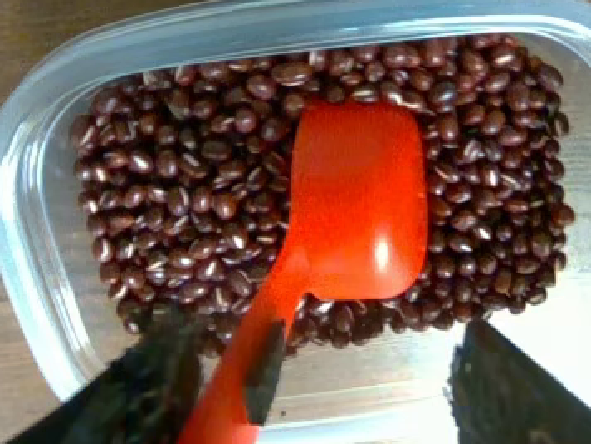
- I'd like to know the vertical offset, gripper frame, from my fingers' line to the bowl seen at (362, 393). Tell me briefly.
- A correction of 129 mm down.
- Please estimate how far the bowl lies ahead of the gripper tips along its pointing axis. Tell me briefly.
- Roughly 101 mm ahead of the tips.
- Would moving the gripper 90 mm in its pointing direction leave it still before the spoon? True or false?
- false
